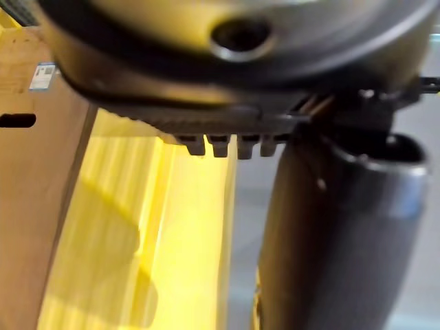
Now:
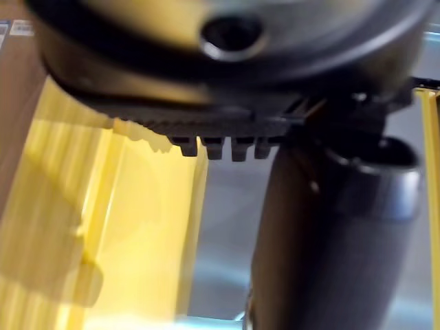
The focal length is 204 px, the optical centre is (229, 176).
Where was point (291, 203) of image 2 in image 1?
on the gripper
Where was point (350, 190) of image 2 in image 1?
on the gripper
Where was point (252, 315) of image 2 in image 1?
on the gripper
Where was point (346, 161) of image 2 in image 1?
on the gripper
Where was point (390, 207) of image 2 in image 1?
moved
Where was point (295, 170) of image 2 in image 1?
on the gripper
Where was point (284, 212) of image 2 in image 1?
on the gripper
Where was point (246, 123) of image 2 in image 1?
on the gripper
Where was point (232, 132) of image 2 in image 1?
on the gripper
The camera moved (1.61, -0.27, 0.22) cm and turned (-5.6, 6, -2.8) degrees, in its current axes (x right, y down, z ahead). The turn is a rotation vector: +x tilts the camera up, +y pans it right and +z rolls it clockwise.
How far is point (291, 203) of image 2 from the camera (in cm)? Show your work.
In image 1: it moves with the camera, so can't triangulate
Depth by eye ≈ 5.1 cm
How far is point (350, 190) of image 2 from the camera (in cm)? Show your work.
In image 1: it moves with the camera, so can't triangulate
Depth by eye ≈ 4.1 cm
